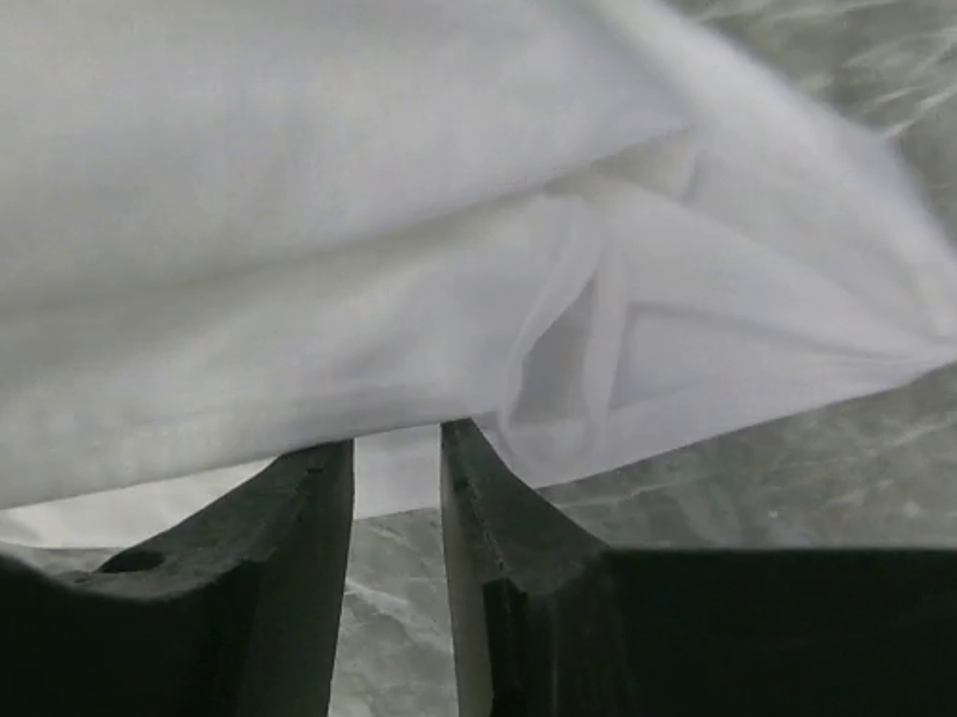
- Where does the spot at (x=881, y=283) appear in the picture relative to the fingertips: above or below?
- above
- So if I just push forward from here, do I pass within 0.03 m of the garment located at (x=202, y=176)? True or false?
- false
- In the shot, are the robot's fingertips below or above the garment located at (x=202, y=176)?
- below
